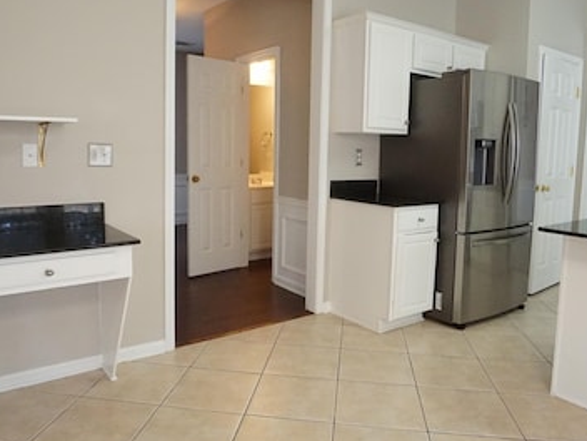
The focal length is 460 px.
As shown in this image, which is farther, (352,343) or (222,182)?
(222,182)

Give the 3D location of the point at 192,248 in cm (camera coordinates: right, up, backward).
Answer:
(-99, -26, -457)

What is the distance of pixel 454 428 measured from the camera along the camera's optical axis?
217 centimetres

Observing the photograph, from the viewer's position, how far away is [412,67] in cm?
340

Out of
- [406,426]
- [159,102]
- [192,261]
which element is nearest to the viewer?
[406,426]

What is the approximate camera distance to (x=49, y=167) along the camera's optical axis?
7.86 ft

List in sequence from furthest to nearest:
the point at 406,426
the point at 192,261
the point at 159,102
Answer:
the point at 192,261, the point at 159,102, the point at 406,426

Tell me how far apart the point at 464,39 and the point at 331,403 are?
3.07m

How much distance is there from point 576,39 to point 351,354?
3.59 meters

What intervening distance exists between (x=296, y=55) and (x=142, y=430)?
311cm

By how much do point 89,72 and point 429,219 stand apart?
92.4 inches

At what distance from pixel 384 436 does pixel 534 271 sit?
8.78ft

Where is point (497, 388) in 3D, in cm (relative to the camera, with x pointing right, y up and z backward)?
(110, -90, -256)

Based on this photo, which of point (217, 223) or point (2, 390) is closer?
point (2, 390)

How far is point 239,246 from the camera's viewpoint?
4921mm

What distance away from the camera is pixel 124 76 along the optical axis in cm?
255

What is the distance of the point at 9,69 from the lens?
2234mm

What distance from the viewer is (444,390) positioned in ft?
8.28

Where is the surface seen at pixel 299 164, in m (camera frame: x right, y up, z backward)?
(0.05, 0.49, -4.05)

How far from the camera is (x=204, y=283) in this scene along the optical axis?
4381 millimetres

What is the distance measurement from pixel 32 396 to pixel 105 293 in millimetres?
597

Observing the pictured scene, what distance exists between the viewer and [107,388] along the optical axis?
8.08 feet
